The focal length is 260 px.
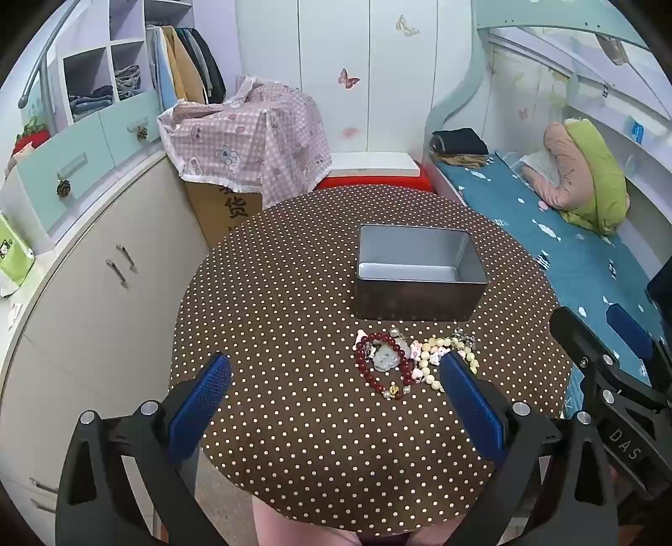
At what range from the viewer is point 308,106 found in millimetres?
1122

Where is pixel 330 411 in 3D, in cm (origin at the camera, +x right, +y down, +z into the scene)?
(-0.6, 12.7, 23.1)

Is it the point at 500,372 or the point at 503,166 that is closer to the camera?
the point at 500,372

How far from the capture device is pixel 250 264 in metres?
0.380

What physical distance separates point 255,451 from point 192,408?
181 mm

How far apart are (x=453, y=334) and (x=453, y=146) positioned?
1.382 meters

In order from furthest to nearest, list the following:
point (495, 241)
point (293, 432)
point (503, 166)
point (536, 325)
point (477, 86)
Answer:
point (503, 166), point (477, 86), point (495, 241), point (536, 325), point (293, 432)

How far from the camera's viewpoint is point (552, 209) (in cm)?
101.6

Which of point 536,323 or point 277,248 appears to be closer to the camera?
point 536,323

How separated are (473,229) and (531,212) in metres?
0.939

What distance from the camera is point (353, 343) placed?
28.3 cm

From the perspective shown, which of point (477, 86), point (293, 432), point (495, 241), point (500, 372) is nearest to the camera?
point (293, 432)

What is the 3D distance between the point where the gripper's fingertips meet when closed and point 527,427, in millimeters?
97

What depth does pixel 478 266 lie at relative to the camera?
0.269m

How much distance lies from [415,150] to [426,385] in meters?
1.685

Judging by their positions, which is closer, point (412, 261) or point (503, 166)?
point (412, 261)

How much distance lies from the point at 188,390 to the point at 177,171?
1124 millimetres

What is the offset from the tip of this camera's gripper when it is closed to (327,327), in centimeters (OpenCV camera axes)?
(-1.1, 1.9, 16.9)

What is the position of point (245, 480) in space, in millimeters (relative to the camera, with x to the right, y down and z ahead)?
(-86, 187, 179)

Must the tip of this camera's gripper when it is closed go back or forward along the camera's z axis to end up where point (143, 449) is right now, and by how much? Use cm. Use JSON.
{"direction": "back", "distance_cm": 8.7}

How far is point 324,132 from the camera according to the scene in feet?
4.762

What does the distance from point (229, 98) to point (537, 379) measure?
5.432 feet

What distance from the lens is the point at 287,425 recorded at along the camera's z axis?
0.221 meters

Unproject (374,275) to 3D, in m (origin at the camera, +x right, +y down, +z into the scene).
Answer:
(0.051, -0.008, 0.347)

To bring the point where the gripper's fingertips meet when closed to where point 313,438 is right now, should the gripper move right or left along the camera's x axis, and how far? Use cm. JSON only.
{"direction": "left", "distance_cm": 2.2}

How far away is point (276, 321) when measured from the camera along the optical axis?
30.8 cm

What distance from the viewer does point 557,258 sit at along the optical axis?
0.765m
